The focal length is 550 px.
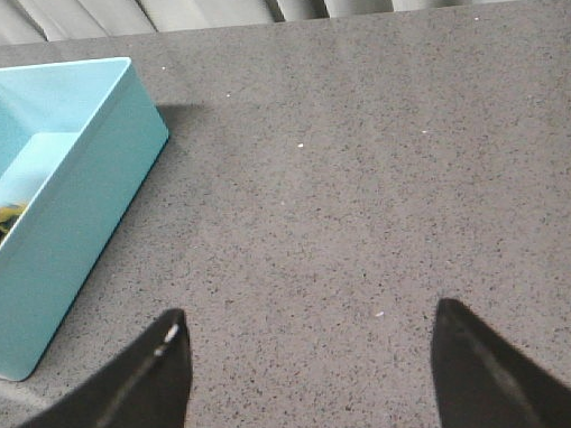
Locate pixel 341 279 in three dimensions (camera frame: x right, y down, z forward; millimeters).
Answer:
(45, 53, 444)

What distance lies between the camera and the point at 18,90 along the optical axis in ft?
2.219

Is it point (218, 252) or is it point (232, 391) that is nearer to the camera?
point (232, 391)

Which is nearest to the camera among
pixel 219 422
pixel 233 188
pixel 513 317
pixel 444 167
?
pixel 513 317

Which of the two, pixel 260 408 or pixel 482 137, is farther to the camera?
pixel 482 137

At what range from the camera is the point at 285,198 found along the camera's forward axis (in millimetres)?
518

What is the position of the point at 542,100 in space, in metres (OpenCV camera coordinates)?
(0.231, -0.102, 0.487)

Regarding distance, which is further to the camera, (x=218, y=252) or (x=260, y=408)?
(x=218, y=252)

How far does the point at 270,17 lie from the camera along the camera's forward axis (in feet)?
2.395

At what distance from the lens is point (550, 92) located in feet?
1.604

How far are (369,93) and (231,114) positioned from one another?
0.523ft

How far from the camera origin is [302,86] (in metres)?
0.614

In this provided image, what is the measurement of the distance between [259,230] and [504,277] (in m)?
0.214

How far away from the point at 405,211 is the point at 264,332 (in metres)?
0.154

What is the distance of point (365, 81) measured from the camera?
1.916 ft

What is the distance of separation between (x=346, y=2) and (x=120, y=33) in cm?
34.8

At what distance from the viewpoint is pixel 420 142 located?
1.656 feet

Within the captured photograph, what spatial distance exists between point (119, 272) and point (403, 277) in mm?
269

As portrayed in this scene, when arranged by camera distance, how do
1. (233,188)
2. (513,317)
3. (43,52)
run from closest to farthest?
(513,317) → (233,188) → (43,52)

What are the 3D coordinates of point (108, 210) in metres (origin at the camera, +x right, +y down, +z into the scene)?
(-0.174, -0.004, 0.553)

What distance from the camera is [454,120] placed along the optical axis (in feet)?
1.663

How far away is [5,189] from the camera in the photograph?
66.8 cm

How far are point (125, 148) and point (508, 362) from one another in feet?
1.725
